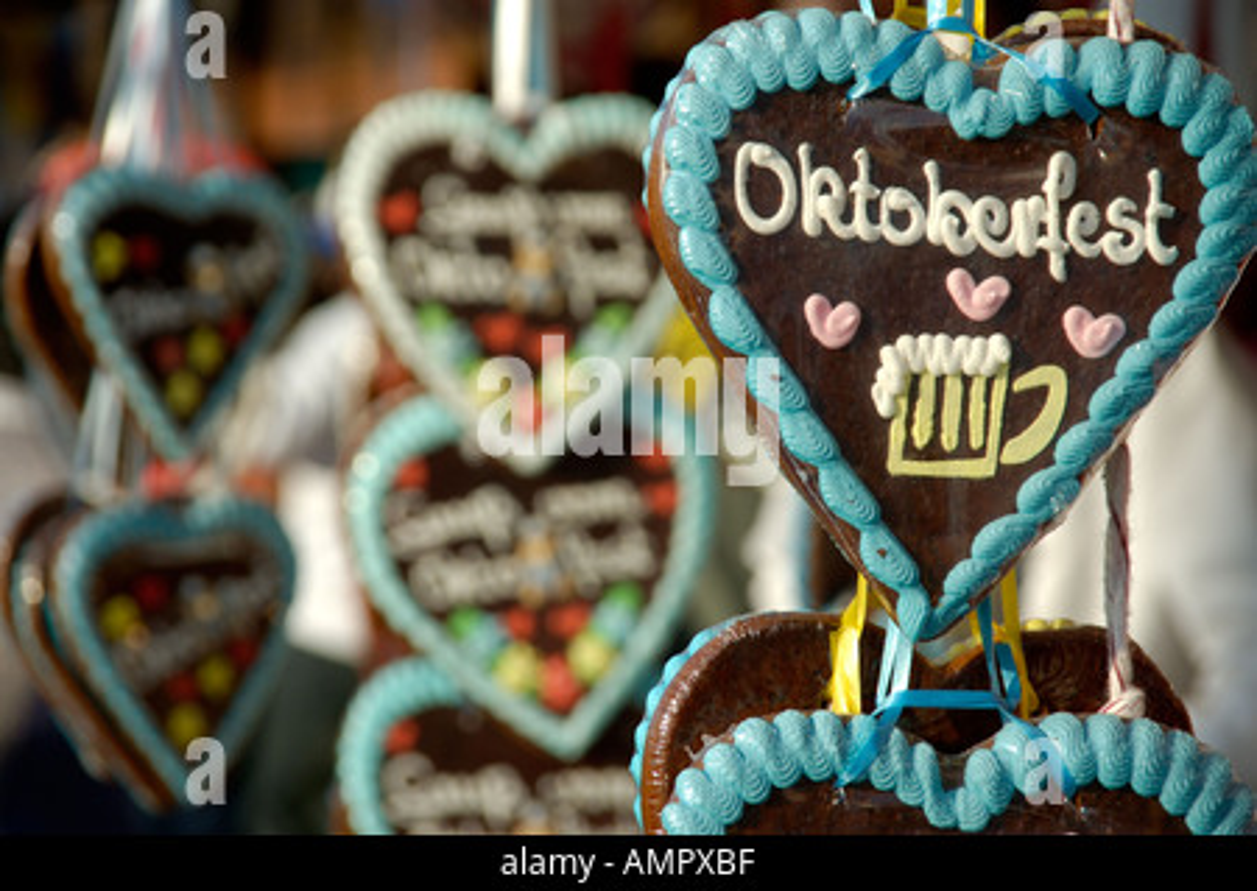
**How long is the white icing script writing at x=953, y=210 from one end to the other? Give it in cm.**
11.5

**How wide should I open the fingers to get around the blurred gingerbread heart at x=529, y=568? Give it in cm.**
15.8

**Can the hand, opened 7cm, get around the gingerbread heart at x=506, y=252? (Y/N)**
N

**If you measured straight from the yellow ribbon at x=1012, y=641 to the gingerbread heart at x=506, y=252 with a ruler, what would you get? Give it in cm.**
44.1

